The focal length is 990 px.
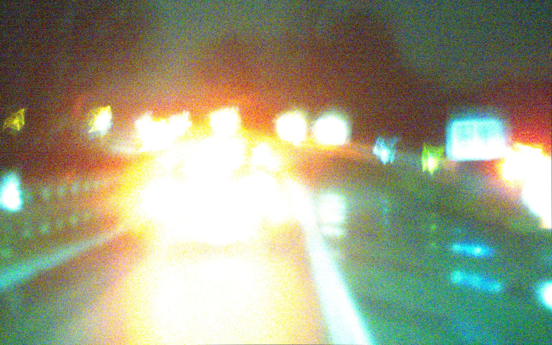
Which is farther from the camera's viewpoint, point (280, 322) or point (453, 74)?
point (453, 74)

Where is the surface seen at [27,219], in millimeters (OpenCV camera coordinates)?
(-3999, 808, 15972)

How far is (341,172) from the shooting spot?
205ft

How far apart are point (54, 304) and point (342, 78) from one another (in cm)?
5288

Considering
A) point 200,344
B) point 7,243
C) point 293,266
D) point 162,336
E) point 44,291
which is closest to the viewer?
point 200,344

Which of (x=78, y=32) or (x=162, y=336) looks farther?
(x=78, y=32)

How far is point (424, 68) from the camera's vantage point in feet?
108

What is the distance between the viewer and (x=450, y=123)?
3264 centimetres

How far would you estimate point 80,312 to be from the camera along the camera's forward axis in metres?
9.76

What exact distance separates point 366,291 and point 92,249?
23.2ft

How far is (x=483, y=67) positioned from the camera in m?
32.4

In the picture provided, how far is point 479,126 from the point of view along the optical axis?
32511 millimetres

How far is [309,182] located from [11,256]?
5804cm

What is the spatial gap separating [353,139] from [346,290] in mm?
51977

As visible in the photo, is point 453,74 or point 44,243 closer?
point 44,243

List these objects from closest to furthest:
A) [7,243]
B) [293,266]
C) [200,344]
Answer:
[200,344] → [293,266] → [7,243]

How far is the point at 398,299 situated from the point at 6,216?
25.4 ft

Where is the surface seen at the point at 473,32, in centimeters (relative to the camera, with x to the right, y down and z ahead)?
(655, -448, 3239)

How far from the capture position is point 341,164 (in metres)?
62.7

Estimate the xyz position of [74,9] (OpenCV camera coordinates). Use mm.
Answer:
(-7080, -5606, 34960)

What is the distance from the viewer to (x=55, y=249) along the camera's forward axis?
15758 millimetres

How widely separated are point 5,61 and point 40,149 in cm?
566

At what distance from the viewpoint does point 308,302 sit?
1030 centimetres
